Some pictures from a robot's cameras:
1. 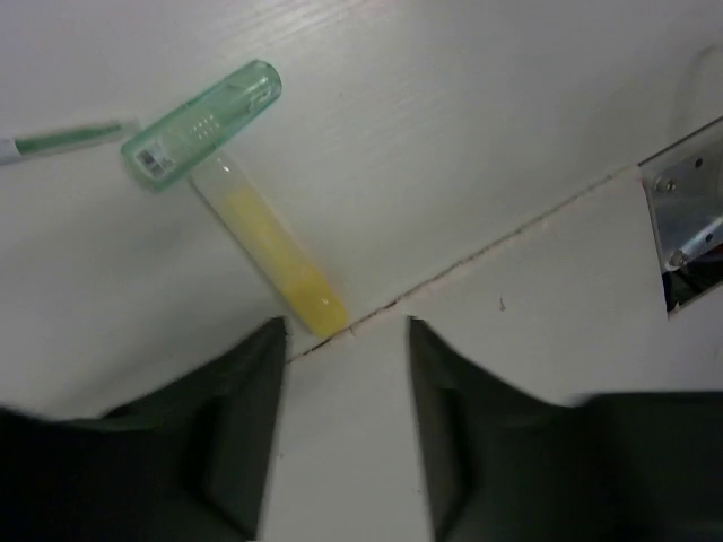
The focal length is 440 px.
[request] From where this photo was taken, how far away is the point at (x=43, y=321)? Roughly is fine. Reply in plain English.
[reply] About 23 cm from the camera.
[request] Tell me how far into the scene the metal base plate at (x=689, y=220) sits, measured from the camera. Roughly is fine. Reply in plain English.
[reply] Approximately 32 cm.
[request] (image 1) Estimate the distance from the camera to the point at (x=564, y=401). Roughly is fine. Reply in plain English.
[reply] It's roughly 35 cm from the lens.
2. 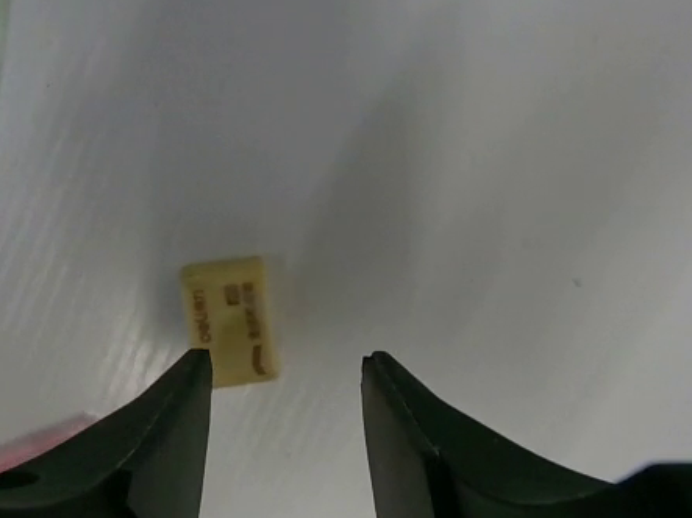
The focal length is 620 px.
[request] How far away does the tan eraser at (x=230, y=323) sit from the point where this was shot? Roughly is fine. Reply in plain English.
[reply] Its depth is about 16 cm.
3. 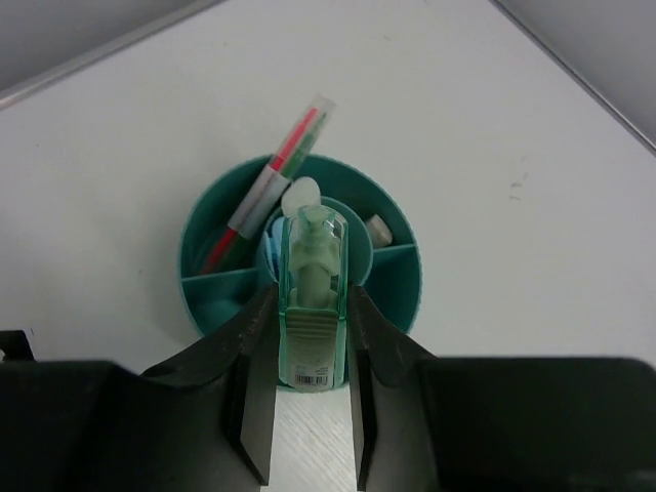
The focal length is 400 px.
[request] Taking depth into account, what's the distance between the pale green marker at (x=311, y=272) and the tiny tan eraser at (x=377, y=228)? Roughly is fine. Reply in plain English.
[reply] Just about 15 cm.
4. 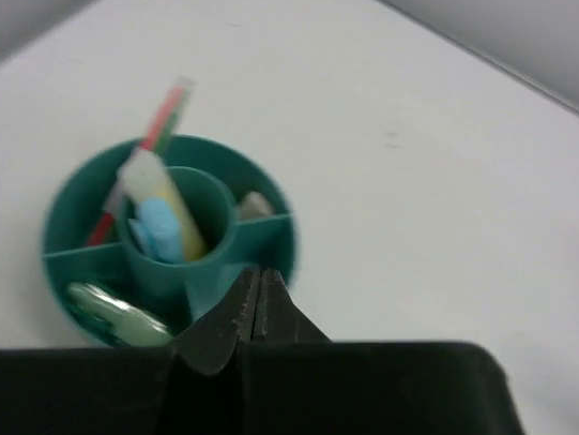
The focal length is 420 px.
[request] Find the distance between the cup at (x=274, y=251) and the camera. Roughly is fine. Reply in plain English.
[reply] Looks like 29 cm.
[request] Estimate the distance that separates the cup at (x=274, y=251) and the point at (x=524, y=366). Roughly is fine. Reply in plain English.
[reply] Straight line: 25 cm.
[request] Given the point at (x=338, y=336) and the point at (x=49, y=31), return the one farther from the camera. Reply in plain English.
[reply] the point at (x=49, y=31)
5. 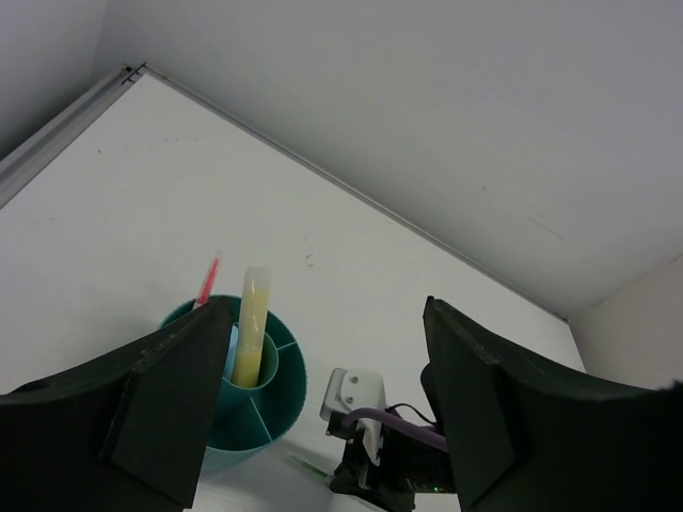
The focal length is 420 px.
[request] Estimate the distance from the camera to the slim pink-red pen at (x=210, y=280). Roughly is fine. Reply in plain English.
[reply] That's 39 cm.
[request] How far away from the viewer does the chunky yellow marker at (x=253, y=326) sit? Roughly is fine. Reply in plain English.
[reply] Maybe 36 cm.
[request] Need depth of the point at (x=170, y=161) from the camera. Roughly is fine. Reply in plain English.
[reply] The camera is 60 cm from the point at (x=170, y=161).
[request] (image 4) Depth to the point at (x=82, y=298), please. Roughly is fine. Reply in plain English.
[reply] It's 23 cm away.
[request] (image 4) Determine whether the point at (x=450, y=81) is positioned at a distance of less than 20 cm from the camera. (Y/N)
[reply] N.
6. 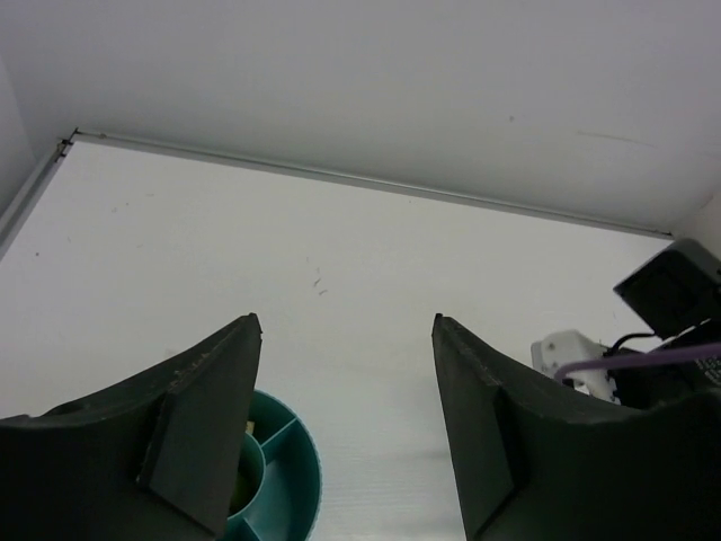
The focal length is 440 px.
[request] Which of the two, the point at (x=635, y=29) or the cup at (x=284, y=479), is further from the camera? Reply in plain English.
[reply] The point at (x=635, y=29) is further.
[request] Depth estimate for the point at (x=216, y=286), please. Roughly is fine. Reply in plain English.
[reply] I'd estimate 52 cm.
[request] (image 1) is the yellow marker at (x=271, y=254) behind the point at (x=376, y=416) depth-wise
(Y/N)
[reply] N.
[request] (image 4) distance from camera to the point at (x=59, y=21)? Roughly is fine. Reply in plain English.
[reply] That's 45 cm.
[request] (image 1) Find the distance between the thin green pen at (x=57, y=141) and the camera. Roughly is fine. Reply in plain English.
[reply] About 21 cm from the camera.
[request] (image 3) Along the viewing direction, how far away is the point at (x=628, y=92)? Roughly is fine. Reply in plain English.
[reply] The camera is 56 cm from the point at (x=628, y=92).
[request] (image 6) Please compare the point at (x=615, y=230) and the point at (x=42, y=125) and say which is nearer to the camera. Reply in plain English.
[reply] Going with the point at (x=42, y=125).
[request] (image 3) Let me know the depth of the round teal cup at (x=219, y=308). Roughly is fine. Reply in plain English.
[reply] It's roughly 25 cm from the lens.
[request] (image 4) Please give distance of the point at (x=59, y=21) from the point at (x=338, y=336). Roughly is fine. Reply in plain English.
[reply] My estimate is 44 cm.
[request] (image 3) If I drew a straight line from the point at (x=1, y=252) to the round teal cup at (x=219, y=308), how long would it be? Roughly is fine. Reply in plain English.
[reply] It's about 16 cm.
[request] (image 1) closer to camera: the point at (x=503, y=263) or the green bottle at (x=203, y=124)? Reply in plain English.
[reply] Closer: the green bottle at (x=203, y=124)
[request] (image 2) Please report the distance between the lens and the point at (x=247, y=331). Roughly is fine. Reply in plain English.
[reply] The camera is 16 cm from the point at (x=247, y=331).
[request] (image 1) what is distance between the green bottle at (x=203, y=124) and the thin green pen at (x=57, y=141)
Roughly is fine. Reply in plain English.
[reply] I get 7 cm.
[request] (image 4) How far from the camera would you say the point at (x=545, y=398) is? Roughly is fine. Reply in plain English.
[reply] It's roughly 36 cm from the lens.
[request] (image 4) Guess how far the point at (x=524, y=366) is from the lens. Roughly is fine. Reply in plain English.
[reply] It's 37 cm away.
